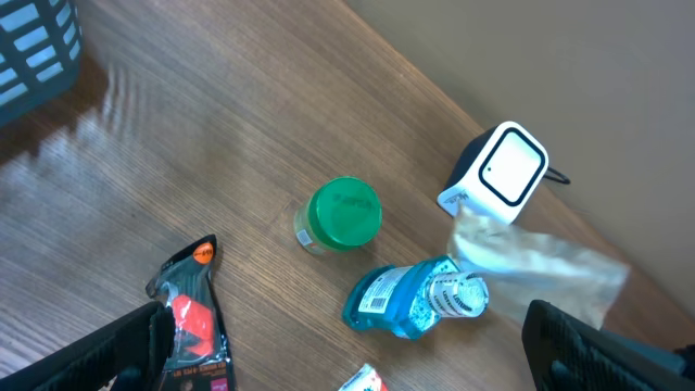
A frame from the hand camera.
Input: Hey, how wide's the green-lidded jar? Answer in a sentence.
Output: The breadth of the green-lidded jar is about 6.1 cm.
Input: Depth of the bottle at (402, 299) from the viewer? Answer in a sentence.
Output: The bottle at (402, 299) lies at roughly 27.9 cm from the camera.
